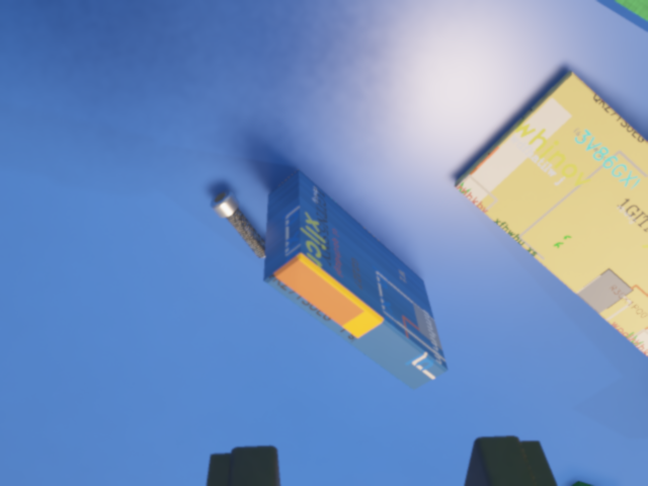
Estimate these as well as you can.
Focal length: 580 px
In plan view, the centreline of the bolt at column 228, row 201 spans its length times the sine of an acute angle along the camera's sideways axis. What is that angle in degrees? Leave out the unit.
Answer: 25
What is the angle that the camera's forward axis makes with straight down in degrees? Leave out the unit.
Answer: 38
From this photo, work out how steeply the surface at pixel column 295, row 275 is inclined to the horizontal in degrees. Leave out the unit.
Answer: 0
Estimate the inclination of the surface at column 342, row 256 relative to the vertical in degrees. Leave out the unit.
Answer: 0
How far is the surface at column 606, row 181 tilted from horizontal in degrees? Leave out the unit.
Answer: 20
